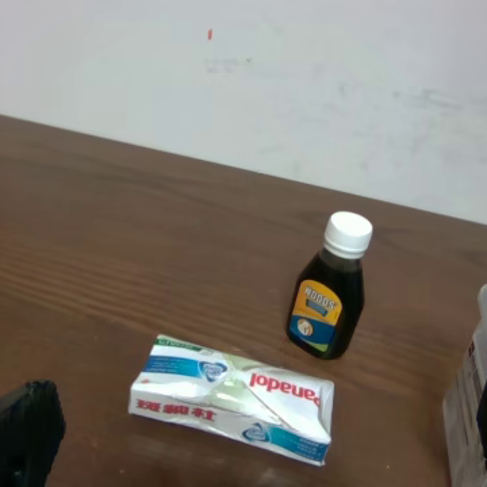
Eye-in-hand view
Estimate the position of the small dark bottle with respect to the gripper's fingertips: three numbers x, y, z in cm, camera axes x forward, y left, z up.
21.9, -4.9, -0.8
